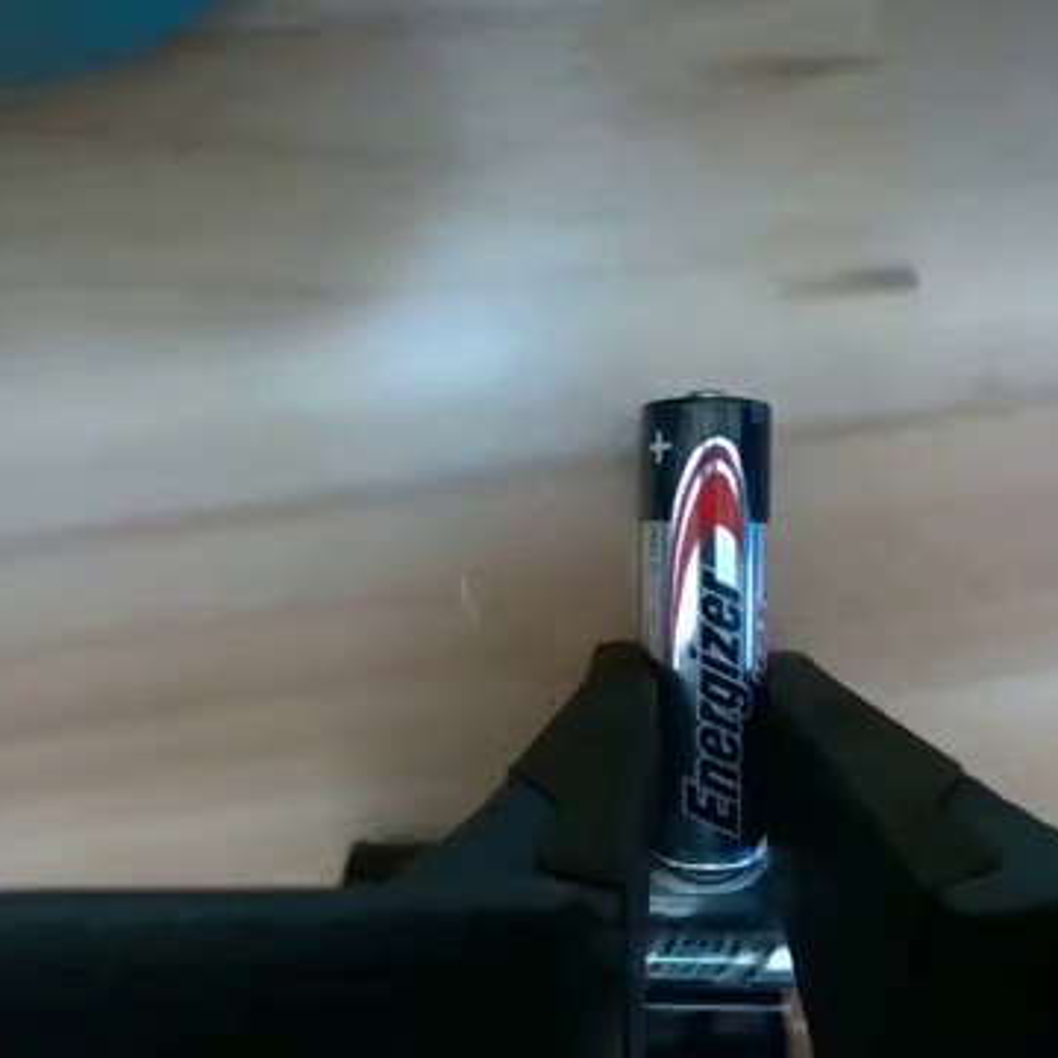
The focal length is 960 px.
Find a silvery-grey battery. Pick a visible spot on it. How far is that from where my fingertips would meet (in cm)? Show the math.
Where the fingertips would meet: at (699, 705), depth ≈ 11.0 cm
Silvery-grey battery: at (703, 427), depth ≈ 8.8 cm
Forward = object depth - fingertip depth = 8.8 - 11.0 = -2.2 cm
Right of the fingertips ≈ -0.1 cm
Down from the fingertips ≈ -2.9 cm
Distance = sqrt(forward^2 + right^2 + down^2) = sqrt((-2.2)^2 + (-0.1)^2 + (-2.9)^2) = 3.6 cm
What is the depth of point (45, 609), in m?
0.095
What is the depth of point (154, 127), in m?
0.094
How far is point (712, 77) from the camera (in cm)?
9.8
